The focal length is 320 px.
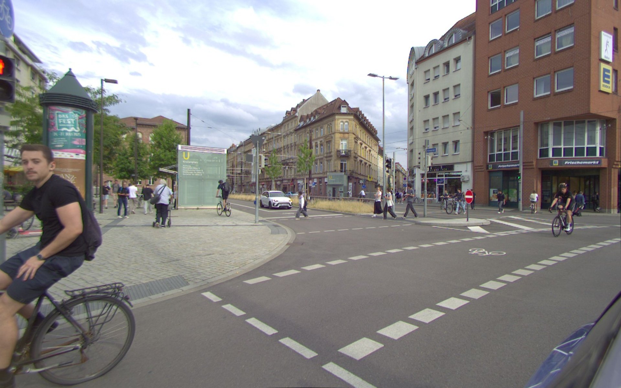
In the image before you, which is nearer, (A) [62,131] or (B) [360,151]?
(A) [62,131]

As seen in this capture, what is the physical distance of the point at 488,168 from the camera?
31881 millimetres

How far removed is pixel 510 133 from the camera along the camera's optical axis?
33.6 meters

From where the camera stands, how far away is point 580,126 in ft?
86.9

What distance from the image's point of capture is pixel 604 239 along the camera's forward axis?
966 cm

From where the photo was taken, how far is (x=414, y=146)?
136 feet

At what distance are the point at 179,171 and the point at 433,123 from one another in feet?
99.6

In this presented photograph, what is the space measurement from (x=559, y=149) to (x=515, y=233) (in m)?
21.5

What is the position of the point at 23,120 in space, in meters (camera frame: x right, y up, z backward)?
(-15.22, 3.61, -17.25)

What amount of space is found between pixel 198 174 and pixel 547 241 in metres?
20.5

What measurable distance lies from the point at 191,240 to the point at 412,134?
40.0m

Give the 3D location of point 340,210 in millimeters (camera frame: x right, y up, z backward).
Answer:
(2338, -1305, -21994)

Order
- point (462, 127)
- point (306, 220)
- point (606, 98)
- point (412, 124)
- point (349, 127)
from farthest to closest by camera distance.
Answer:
point (349, 127) → point (412, 124) → point (462, 127) → point (606, 98) → point (306, 220)

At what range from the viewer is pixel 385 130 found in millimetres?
20882

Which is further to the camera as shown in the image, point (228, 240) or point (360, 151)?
point (360, 151)

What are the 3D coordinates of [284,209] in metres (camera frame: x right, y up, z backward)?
(-1.78, -1.48, -26.17)

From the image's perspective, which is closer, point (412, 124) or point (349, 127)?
point (412, 124)

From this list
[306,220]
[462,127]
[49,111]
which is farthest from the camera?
[462,127]

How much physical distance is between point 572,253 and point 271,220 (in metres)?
12.2

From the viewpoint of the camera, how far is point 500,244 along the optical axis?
8880mm

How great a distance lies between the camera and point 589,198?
26.0 meters

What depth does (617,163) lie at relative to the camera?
83.9 ft

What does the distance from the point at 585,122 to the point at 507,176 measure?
8938 mm
